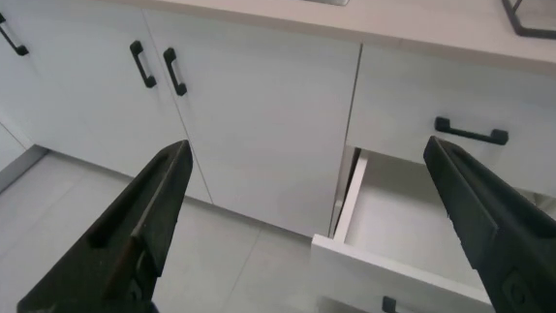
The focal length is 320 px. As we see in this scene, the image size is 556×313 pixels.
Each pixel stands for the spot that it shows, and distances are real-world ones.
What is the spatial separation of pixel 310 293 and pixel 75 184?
0.905m

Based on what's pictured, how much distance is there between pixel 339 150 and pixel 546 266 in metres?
0.542

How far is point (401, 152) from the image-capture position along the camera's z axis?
1.829ft

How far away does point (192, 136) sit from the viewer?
753 mm

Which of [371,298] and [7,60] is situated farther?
[7,60]

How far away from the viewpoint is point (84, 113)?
2.842ft

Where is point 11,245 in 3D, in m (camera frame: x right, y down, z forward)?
(-0.853, 0.285, 1.035)

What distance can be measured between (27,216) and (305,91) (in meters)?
1.096

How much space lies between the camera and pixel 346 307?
0.882 metres

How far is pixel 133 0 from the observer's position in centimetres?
52.1

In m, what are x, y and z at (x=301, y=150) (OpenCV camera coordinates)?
(0.044, -0.012, 0.648)

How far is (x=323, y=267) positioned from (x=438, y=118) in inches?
11.64

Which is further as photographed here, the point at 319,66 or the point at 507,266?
the point at 319,66

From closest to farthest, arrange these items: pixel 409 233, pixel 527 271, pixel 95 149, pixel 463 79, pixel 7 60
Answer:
pixel 527 271, pixel 463 79, pixel 409 233, pixel 7 60, pixel 95 149

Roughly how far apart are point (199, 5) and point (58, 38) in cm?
39.8

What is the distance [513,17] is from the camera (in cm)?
41.4

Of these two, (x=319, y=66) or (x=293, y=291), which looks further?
(x=293, y=291)

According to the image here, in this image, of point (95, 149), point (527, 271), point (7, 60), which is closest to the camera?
point (527, 271)

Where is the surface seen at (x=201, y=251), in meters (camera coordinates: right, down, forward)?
(-0.241, 0.295, 1.004)

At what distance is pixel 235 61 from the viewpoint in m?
0.545

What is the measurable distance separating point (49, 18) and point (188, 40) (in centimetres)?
32.5

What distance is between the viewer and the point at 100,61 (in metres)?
0.687

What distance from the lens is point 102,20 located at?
596 mm
